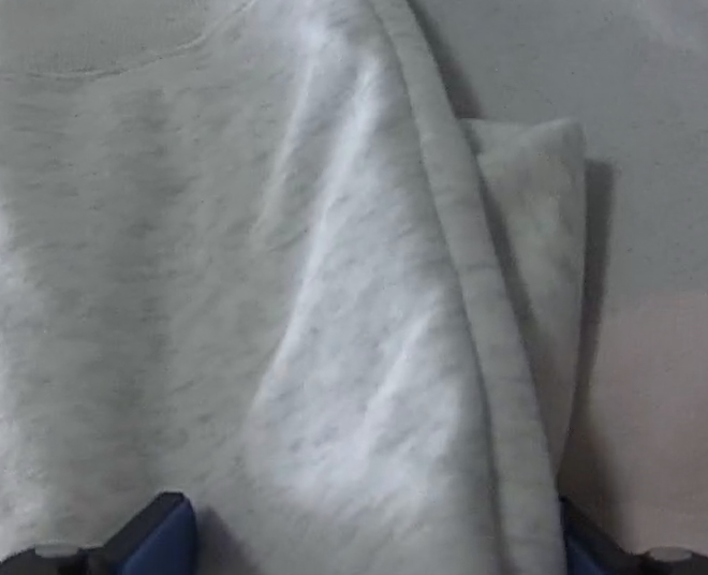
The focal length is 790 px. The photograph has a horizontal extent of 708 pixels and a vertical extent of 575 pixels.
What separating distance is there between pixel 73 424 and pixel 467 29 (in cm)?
11.9

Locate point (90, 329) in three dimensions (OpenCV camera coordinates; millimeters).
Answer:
(-52, 8, 153)

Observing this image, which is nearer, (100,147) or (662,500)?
(662,500)

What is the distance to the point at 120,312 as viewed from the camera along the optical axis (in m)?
0.154

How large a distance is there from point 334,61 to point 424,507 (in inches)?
3.60

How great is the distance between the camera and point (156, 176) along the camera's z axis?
16.8 cm

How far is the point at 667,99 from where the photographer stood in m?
0.145

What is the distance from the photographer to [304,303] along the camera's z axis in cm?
13.7

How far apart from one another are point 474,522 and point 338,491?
0.023 meters

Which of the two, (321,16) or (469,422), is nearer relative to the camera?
(469,422)

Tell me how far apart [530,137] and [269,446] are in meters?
0.072

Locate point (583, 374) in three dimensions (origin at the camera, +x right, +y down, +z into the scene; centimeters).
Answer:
(3.9, 1.5, 13.4)

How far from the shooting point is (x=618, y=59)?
153 millimetres

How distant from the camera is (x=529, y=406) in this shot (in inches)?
4.57

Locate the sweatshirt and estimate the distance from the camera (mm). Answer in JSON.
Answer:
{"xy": [165, 269], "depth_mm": 157}

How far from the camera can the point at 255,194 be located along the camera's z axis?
15.5cm

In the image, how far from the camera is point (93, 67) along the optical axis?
0.193 meters

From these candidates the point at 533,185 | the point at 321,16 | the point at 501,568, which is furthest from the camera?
the point at 321,16
